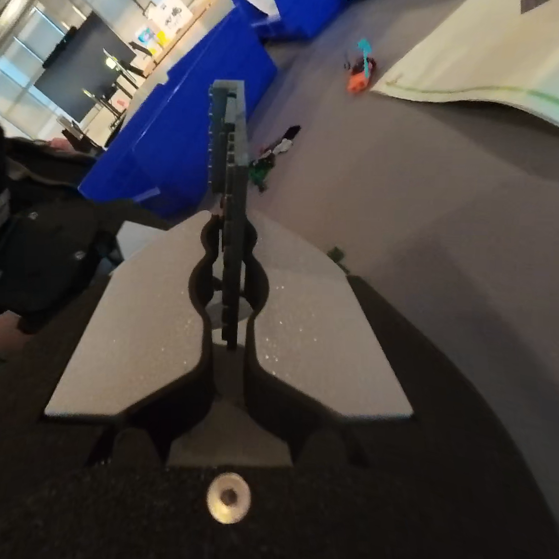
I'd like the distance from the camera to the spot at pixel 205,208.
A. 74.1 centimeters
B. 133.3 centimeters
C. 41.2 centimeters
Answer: C
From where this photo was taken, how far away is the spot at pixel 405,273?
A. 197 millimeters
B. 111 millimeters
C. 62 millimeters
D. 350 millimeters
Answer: A
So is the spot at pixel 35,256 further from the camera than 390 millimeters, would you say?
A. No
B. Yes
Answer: A
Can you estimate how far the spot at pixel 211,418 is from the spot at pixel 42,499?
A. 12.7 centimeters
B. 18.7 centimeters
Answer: B
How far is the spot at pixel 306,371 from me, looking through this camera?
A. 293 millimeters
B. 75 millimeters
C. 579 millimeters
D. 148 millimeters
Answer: B
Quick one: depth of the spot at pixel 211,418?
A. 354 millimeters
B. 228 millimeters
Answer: B
